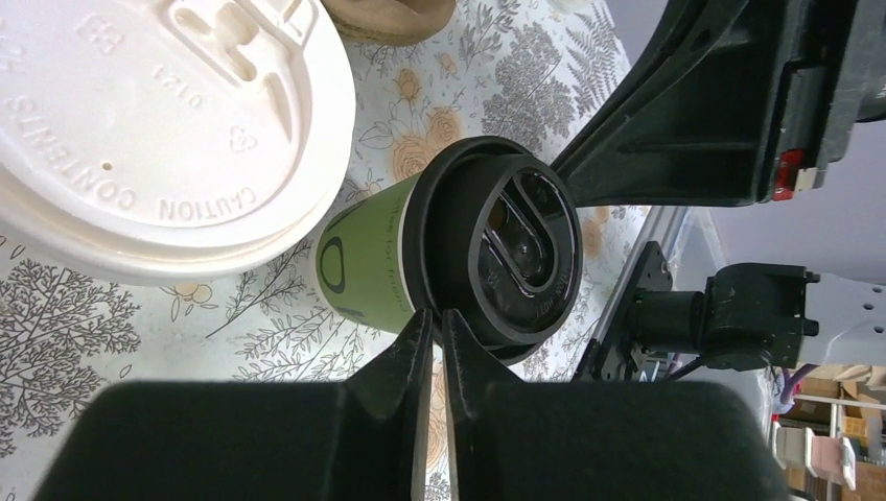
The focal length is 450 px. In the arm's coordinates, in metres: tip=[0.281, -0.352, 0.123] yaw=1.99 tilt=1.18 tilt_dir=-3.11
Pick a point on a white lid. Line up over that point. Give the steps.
White lid: at (177, 127)
Where the gripper would land: (291, 315)
Gap right in the image ≈ -0.081 m
Gap up in the image ≈ 0.036 m
Image right, in the arm's axes = (cos(yaw), sin(yaw)) = (cos(1.99), sin(1.99)) = (-0.407, 0.913)
Image up, in the arm's axes = (-sin(yaw), cos(yaw)) = (-0.913, -0.407)
Move = gap right × image right + gap up × image up = -0.081 × (-0.407, 0.913) + 0.036 × (-0.913, -0.407) = (0.000, -0.089) m
Target = tip + move = (0.281, -0.352) + (0.000, -0.089) = (0.281, -0.441) m
Length of the move = √(0.000² + (-0.089)²) = 0.089 m
Lined up already (within 0.02 m)? 0.089 ≥ 0.02, so no
